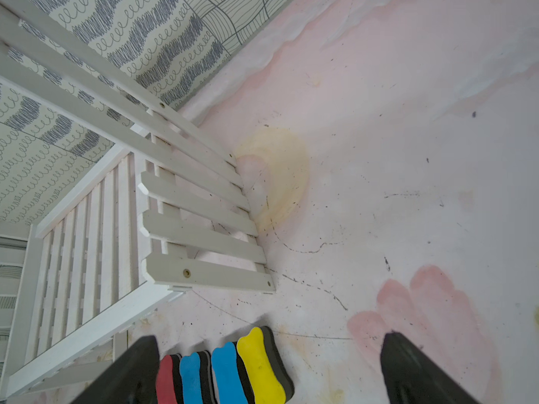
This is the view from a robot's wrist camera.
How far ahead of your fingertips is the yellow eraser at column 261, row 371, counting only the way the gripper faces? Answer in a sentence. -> The axial distance from the jaws to the yellow eraser at column 261, row 371 is 10.0 centimeters.
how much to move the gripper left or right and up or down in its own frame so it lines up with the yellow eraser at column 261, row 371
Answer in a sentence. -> The in-plane displacement from the gripper axis to the yellow eraser at column 261, row 371 amounts to 0.7 centimeters left and 17.4 centimeters down.
